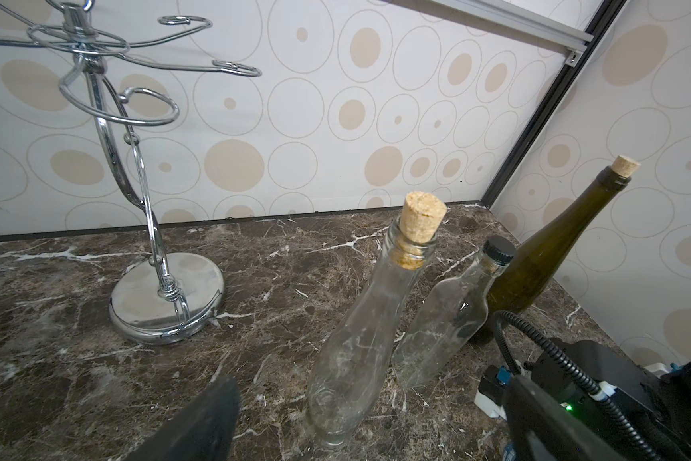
(1) how far from the cork located at <425, 210> are the gripper tips right now
a. 3.9 cm
b. 7.9 cm
c. 2.0 cm
d. 1.0 cm
Solution: b
(2) Give me the side offset to the chrome stand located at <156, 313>, measured from the fingertips.
a. left 30.0 cm
b. right 30.0 cm
Solution: a
(3) Is the green wine bottle right of the gripper or left of it?
a. right
b. left
Solution: a
(4) What distance along the pointing axis separates the jaws from the green wine bottle?
a. 13.1 cm
b. 26.5 cm
Solution: b
